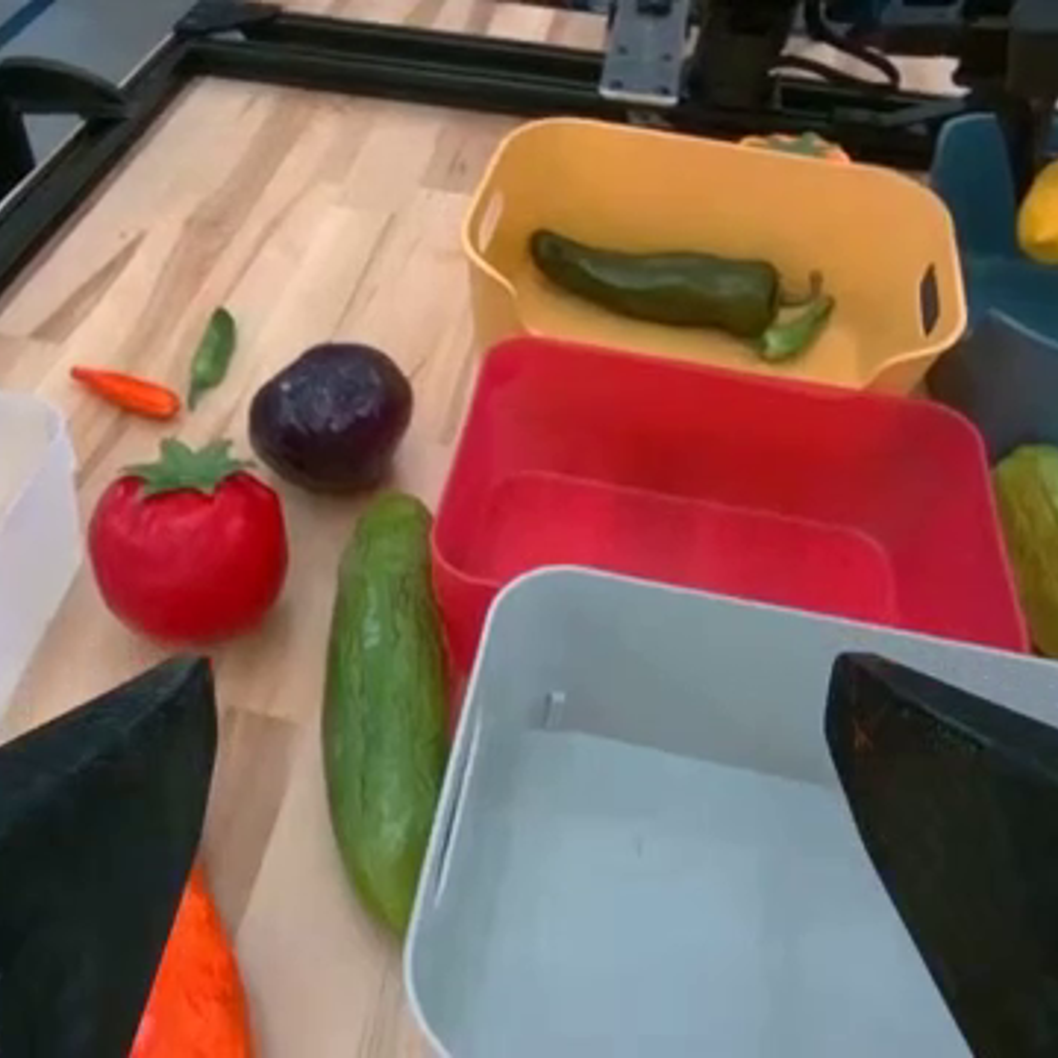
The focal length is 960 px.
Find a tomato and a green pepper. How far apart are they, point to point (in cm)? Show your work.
Tomato: pixel (186, 539), depth: about 31.0 cm
Green pepper: pixel (677, 289), depth: about 47.1 cm
Offset across the image: about 23.6 cm
Depth offset = 47.1 - 31.0 = 16.1 cm
Total distance = sqrt(offset across the image^2 + depth offset^2) = sqrt(23.6^2 + 16.1^2) = 28.6 cm
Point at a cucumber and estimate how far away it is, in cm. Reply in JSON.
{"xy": [383, 695], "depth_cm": 29.5}
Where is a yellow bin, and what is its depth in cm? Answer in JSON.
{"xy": [639, 189], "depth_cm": 48.6}
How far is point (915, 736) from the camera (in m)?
0.090
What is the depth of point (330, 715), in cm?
30.3
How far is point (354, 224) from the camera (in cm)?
54.4
